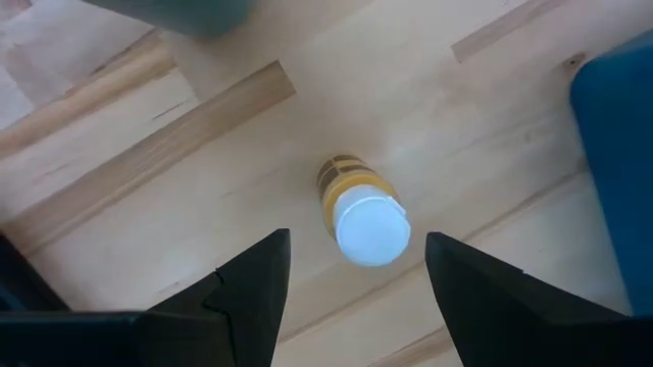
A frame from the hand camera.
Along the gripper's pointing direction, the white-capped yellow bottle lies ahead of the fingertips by 10 mm.
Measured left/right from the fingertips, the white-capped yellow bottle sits 3 mm right.
